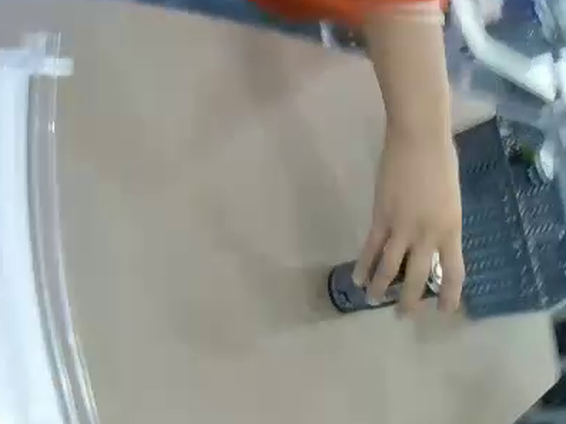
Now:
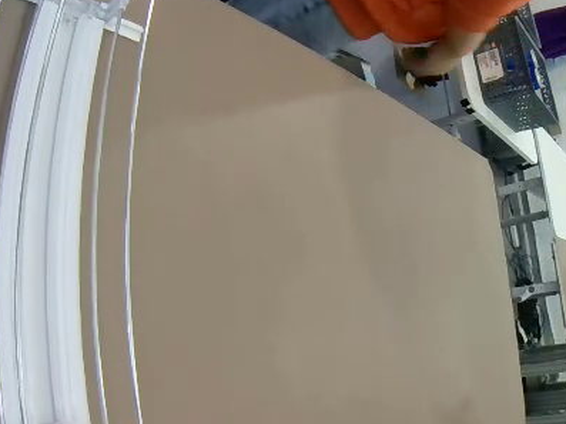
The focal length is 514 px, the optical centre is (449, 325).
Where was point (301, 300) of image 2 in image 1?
[283, 301]
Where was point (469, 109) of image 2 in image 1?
[470, 56]
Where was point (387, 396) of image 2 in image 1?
[392, 381]
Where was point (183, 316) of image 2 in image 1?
[152, 346]
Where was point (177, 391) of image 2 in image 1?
[156, 422]
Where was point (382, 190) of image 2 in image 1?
[368, 165]
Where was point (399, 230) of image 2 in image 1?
hidden
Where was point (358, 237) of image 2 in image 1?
[344, 221]
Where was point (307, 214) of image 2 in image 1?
[280, 210]
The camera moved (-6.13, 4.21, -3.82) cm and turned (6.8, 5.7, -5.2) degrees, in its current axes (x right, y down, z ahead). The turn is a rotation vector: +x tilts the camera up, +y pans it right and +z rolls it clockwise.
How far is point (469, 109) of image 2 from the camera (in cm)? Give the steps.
Same point in image 1: (470, 56)
Lens distortion: too large to triangulate
Depth ≈ 111.6 cm
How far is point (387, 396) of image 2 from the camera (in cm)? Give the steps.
Same point in image 1: (392, 381)
Lens distortion: small
With the camera's turn undone = (392, 381) rotated by (-6.8, -5.7, 5.2) degrees = (330, 437)
Disparity in x = 330 - 387 = -57 px
Pixels from centre = 330 - 449 = -119 px
Depth = (focal length * move right - pixels from centre * move ahead) / disparity = (514 * (-6.13) - (-119) * (-3.82)) / (-57) = (-3150.82 - 454.58) / (-57) = -3605.4 / (-57) = 63.3 cm
